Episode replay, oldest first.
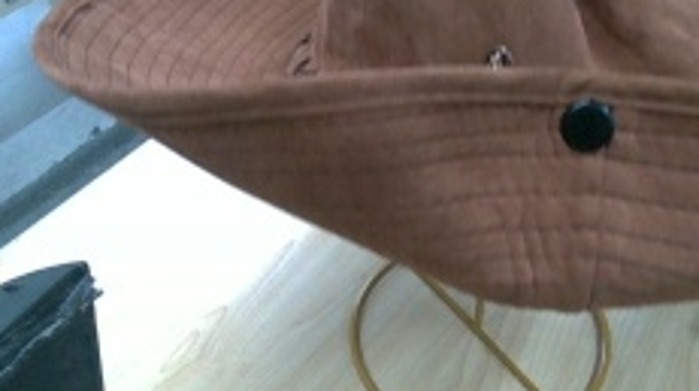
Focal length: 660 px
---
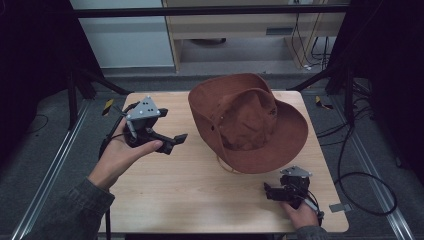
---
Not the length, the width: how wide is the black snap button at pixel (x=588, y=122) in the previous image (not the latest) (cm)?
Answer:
1.2 cm
